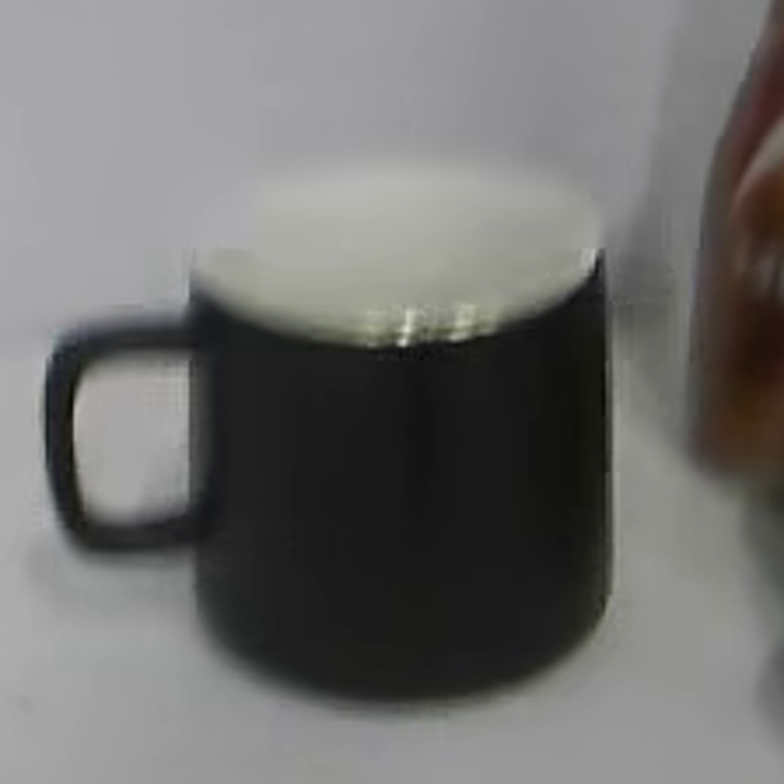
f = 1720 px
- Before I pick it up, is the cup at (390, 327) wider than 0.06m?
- yes
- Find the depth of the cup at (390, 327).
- 0.30m
